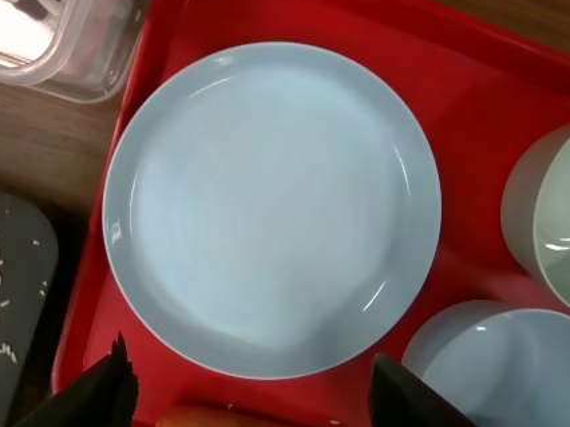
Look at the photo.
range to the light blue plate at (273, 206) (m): 0.255
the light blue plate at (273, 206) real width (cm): 18.6
